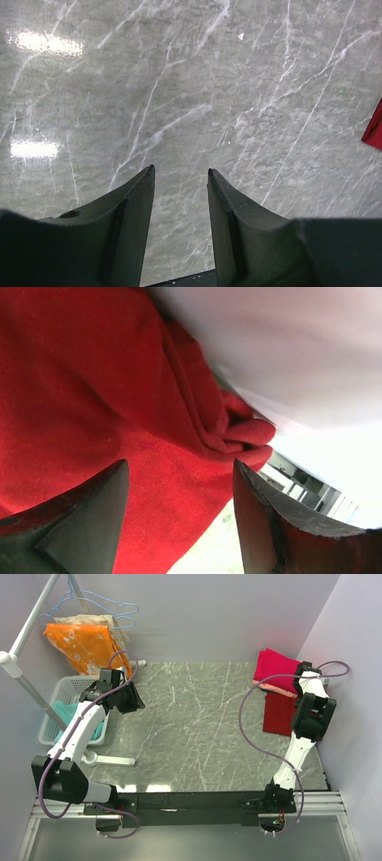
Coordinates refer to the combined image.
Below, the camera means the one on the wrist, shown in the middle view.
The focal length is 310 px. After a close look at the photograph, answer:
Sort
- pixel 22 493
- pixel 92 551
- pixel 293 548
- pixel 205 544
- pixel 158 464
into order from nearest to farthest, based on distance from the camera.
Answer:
pixel 293 548
pixel 92 551
pixel 22 493
pixel 158 464
pixel 205 544

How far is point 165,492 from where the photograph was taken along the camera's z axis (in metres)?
0.202

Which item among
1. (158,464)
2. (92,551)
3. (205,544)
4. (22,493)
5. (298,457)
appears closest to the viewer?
(92,551)

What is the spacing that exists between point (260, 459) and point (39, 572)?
17.9 centimetres

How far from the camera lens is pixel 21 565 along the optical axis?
0.056 metres

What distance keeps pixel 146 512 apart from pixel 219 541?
0.405 ft

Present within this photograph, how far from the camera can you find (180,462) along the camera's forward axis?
200 millimetres

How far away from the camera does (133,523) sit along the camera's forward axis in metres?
0.196

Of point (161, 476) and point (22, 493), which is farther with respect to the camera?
point (161, 476)

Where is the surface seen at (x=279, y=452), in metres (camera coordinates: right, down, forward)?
(0.104, 0.025, 0.357)

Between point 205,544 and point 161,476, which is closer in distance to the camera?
point 161,476

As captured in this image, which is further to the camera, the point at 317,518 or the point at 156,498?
the point at 156,498

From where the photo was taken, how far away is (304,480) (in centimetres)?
40.5

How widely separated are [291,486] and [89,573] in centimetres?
30.2

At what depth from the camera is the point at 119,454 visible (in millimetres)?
180

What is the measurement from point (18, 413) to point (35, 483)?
0.038 meters

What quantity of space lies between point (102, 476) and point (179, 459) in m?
0.085

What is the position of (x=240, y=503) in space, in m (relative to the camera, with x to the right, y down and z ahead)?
(0.020, 0.029, 0.121)

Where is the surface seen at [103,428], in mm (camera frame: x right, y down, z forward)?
(-49, -1, 171)

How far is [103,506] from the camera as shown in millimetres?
106

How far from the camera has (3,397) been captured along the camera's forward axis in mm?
139

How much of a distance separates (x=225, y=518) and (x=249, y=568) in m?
0.184

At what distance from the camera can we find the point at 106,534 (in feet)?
0.359
